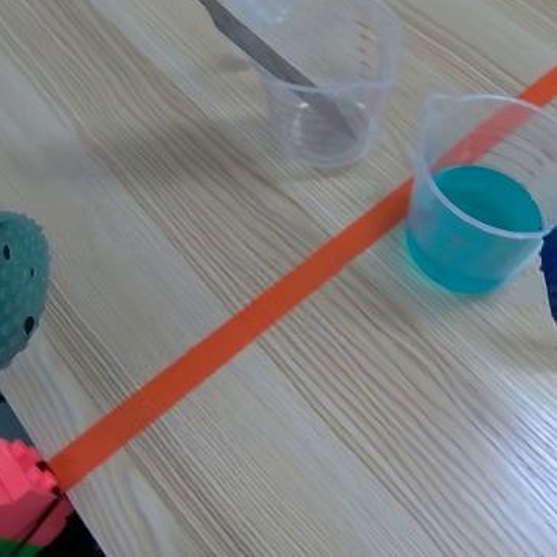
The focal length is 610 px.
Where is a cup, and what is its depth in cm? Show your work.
Pixel: (503, 171)
Endpoints: (491, 291), (513, 100)
Size in pixels = √((513 − 491)² + (291 − 100)²) = 192 px
Real size ≈ 11.1 cm
Depth = focal length × real size / size in pixels = 610 × 11.1 / 192 = 35.3 cm
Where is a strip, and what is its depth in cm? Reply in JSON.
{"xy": [210, 354], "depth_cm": 35.1}
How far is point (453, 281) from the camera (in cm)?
35.6
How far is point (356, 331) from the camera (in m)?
0.36
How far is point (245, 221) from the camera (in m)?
0.40
